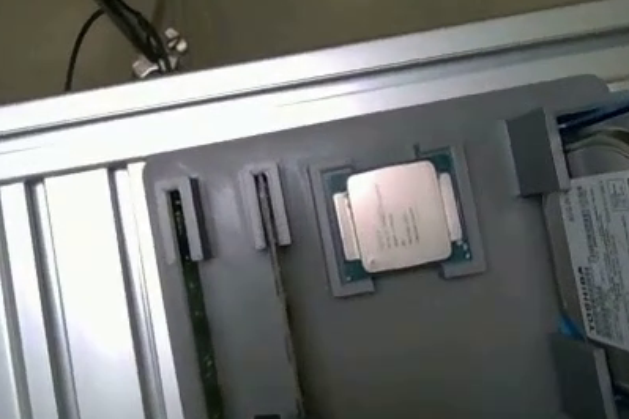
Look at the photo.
Set the gripper width for the processor chip at (394, 202): how wide is it? In m, please. Number only.
0.038
From this vantage point, how far off is the processor chip at (394, 202)? In m, please. Number only.
0.252
